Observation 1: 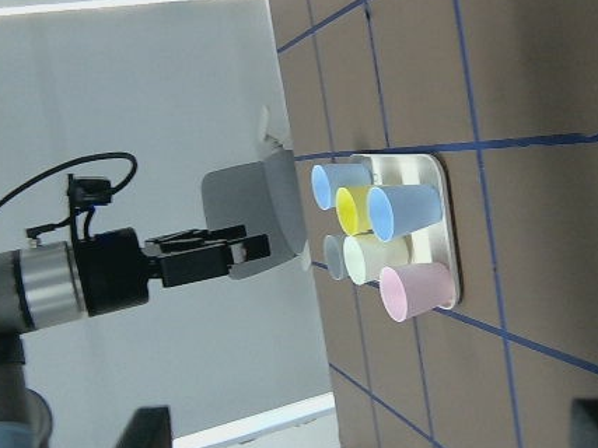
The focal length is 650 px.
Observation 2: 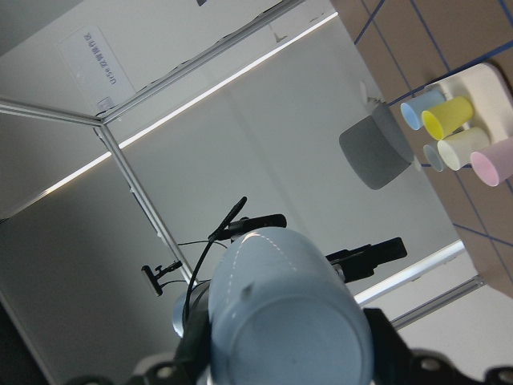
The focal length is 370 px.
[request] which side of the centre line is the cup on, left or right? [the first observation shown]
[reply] Right
